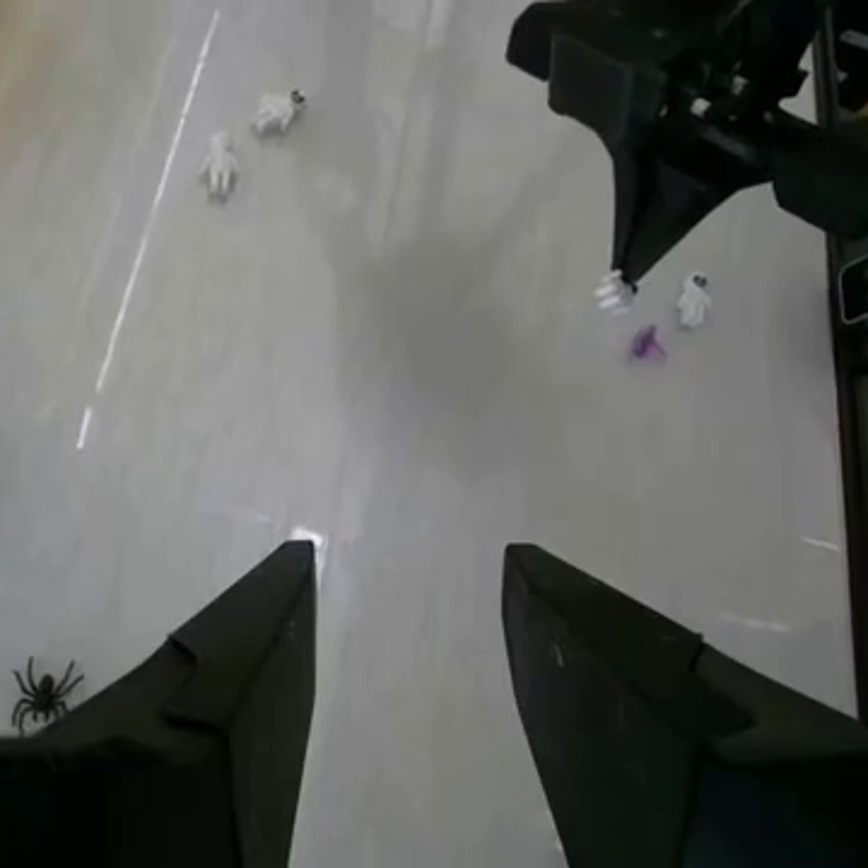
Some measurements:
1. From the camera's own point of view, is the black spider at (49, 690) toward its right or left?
left
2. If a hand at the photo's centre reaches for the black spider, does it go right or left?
left
